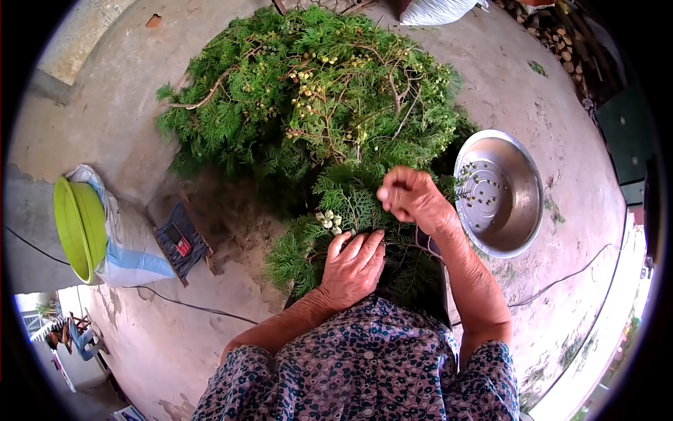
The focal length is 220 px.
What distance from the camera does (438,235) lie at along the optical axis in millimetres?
275

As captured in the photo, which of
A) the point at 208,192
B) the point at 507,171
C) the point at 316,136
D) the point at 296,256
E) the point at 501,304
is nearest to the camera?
the point at 501,304

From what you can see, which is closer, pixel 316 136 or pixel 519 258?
pixel 316 136

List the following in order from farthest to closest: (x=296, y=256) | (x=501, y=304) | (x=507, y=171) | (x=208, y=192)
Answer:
1. (x=208, y=192)
2. (x=507, y=171)
3. (x=296, y=256)
4. (x=501, y=304)

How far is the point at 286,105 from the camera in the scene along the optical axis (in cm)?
53.8

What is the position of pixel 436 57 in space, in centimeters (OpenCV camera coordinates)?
(52.6, -76.6, 79.2)

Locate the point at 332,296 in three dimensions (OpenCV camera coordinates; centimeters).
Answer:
(0.1, 13.5, 31.7)

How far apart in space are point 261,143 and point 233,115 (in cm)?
14.1

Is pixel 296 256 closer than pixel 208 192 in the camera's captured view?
Yes

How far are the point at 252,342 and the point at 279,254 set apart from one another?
161 mm

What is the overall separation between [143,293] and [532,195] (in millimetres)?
2122

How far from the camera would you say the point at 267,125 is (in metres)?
0.651

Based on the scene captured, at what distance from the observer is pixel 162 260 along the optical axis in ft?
2.526

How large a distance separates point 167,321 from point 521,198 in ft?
6.263

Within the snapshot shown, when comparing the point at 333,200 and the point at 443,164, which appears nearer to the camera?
the point at 333,200

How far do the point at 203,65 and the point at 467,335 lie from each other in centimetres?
113.5

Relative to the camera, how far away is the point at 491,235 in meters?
0.670

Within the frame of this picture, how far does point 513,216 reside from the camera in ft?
2.156

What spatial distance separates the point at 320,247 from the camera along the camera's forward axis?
0.340 meters

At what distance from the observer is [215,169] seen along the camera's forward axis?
837mm

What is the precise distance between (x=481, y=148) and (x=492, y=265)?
48.5 cm

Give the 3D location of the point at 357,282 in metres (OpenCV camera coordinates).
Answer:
(0.035, 0.103, 0.292)

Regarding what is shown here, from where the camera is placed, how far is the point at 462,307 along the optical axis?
262mm
